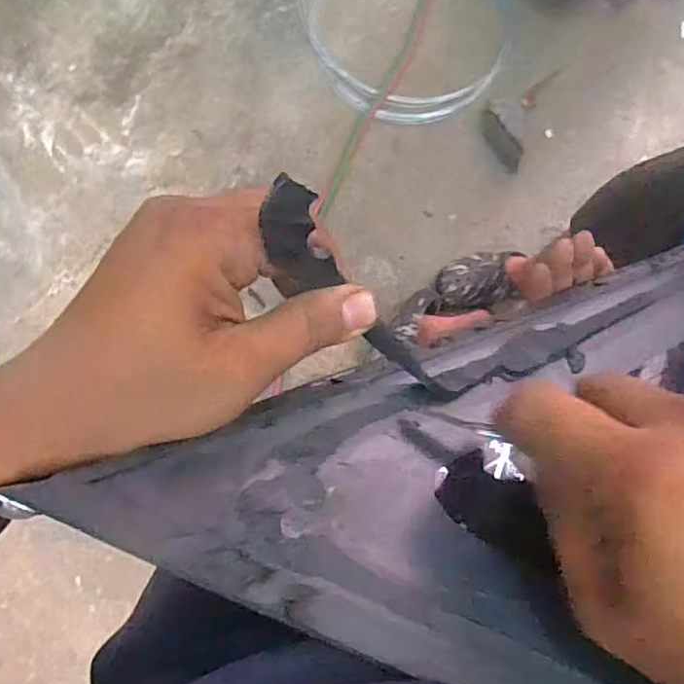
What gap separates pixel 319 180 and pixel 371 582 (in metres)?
1.35

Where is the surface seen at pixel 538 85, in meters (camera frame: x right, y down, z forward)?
(0.445, -0.582, 1.361)

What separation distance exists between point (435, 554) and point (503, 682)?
4.8cm

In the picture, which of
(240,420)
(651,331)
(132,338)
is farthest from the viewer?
(651,331)

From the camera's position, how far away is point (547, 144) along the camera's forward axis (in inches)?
53.98

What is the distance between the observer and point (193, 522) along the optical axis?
0.21 metres

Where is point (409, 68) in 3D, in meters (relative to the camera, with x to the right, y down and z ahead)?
(0.156, -0.636, 1.403)

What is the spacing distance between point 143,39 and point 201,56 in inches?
5.17

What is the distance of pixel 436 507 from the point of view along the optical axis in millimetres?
247

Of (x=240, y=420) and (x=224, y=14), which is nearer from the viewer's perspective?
(x=240, y=420)

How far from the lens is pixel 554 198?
1.36 metres

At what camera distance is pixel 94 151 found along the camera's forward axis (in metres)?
1.35

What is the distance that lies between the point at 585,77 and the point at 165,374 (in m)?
1.41

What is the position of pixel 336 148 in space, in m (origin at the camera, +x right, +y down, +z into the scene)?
(-0.014, -0.466, 1.456)

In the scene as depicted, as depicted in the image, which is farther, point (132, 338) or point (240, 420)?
point (240, 420)

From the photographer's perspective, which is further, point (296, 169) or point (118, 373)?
point (296, 169)

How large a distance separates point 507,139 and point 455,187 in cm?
15.0

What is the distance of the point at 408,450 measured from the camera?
0.26 meters

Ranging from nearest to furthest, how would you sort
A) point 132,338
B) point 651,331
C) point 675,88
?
point 132,338
point 651,331
point 675,88

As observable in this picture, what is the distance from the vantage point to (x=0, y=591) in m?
1.36

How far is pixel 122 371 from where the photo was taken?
0.709ft

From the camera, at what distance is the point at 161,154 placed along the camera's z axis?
132.7cm

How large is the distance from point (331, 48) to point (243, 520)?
1369mm
